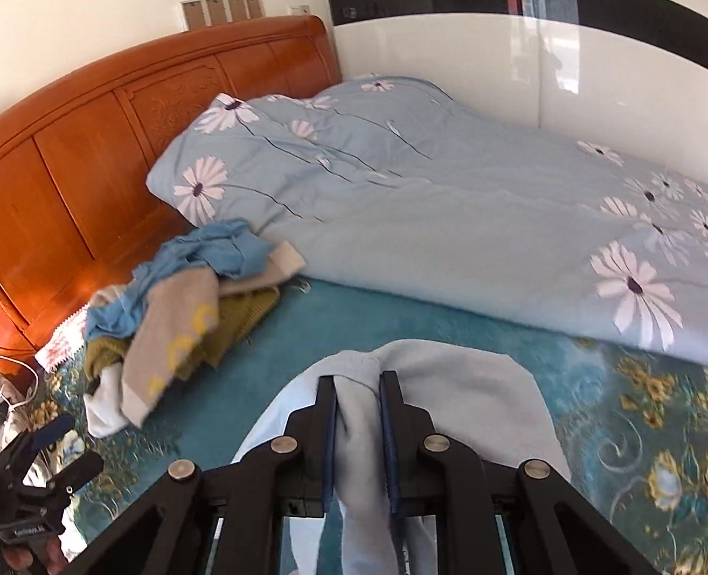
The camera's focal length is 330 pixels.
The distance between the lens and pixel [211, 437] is 41.6 cm.
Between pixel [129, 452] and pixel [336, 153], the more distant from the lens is pixel [336, 153].
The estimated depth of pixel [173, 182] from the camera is 68.0 cm.
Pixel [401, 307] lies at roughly 56.3 cm from the camera.
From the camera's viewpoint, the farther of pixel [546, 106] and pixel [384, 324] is pixel [546, 106].
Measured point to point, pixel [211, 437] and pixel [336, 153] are 74.3 cm apart.
